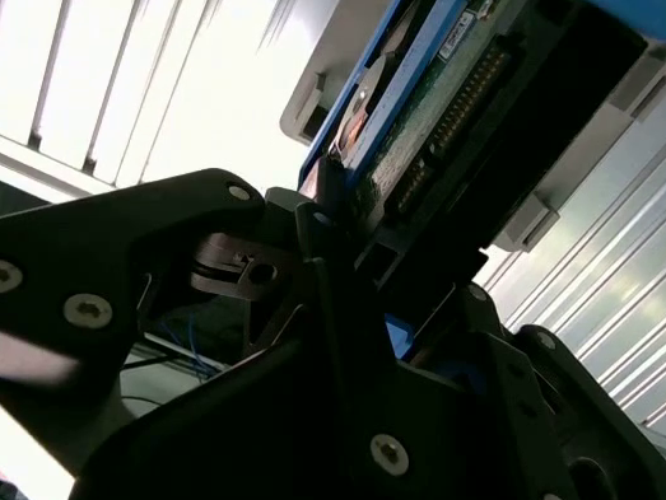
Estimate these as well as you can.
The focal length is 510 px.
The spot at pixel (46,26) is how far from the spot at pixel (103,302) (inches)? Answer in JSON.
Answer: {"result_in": 12.7}
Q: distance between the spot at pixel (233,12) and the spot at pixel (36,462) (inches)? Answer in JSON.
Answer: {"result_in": 12.0}
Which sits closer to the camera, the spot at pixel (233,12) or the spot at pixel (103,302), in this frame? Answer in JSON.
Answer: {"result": "spot at pixel (103,302)"}
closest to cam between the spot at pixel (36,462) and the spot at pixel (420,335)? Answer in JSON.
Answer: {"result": "spot at pixel (36,462)"}
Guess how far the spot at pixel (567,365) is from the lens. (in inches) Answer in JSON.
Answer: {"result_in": 4.6}
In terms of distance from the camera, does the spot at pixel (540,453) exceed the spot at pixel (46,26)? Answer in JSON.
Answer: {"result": false}
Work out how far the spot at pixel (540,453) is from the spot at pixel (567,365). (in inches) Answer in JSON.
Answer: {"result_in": 1.7}
